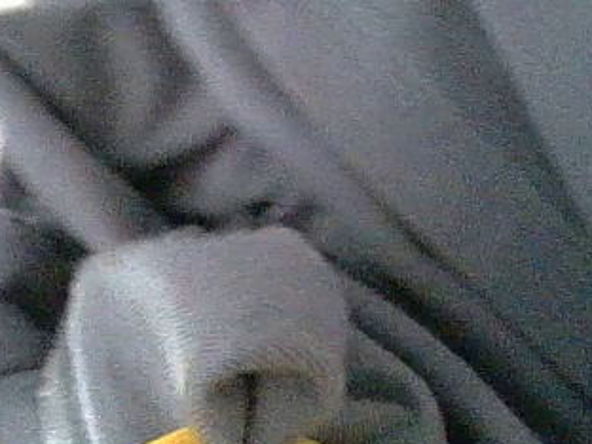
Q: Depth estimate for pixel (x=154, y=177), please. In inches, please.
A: About 6.8 inches from the camera.
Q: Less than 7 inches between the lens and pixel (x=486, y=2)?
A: yes
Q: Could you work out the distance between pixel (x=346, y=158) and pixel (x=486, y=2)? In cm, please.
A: I get 3.4 centimeters.
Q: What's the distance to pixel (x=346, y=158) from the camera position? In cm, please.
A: 13.2 centimeters or so.
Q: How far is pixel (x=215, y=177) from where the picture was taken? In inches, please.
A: It's roughly 6.6 inches from the lens.
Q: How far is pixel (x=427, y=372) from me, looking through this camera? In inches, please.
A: The camera is 4.7 inches from pixel (x=427, y=372).
